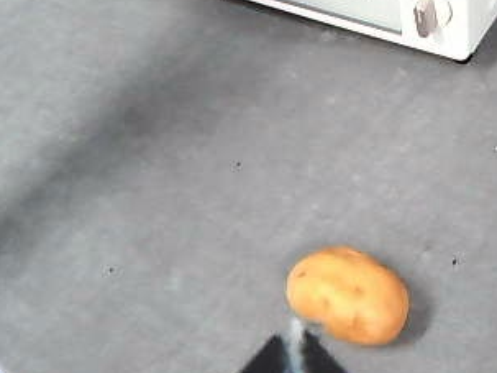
The estimated width of the potato at 338,286 is 6.0 cm.
Lengthwise, the potato at 338,286 comes in at around 8.7 cm.
In this image, the depth of the potato at 338,286 is roughly 50.9 cm.
